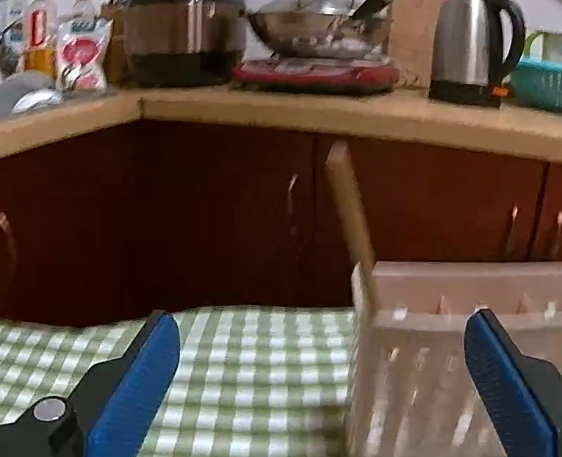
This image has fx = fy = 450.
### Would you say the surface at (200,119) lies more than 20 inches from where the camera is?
Yes.

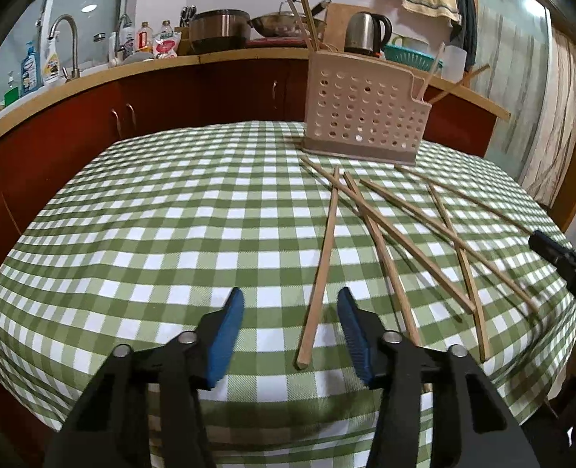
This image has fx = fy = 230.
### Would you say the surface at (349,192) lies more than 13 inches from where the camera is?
No.

